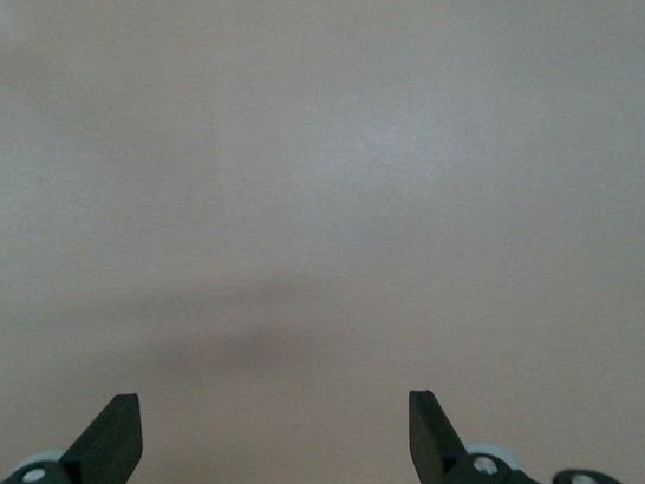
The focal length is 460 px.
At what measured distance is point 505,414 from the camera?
0.68 meters

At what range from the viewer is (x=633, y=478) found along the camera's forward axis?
68.1 cm

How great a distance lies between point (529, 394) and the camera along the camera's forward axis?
673 mm

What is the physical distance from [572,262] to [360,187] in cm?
32.0

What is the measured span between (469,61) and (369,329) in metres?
0.40

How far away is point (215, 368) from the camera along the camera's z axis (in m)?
0.67

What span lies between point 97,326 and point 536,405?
0.65 meters

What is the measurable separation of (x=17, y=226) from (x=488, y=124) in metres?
0.69

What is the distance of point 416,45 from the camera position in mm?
632

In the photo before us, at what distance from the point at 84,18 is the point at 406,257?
57.1 cm

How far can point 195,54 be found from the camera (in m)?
0.63

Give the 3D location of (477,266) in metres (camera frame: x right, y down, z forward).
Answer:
(0.221, 0.034, 0.658)

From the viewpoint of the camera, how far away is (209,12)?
0.63 m

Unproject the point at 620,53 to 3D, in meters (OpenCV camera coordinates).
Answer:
(0.412, -0.261, 0.635)

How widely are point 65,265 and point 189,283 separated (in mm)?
184

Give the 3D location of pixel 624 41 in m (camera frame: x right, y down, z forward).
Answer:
(0.416, -0.276, 0.634)

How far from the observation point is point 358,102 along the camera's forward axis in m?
0.64

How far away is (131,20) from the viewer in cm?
62.6
